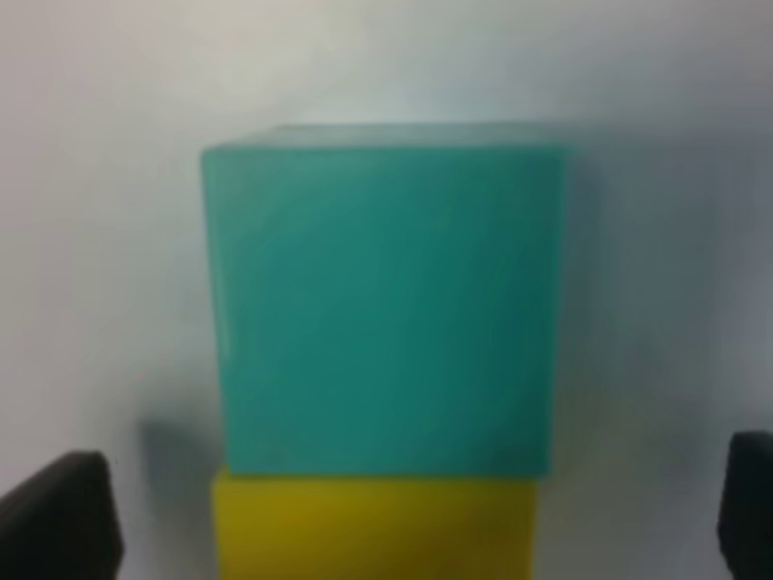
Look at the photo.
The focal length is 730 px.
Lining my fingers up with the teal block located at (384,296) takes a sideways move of four millimetres to the left.
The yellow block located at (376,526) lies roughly twenty-three millimetres from the fingertips.
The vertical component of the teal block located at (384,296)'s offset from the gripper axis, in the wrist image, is thirty-nine millimetres up.
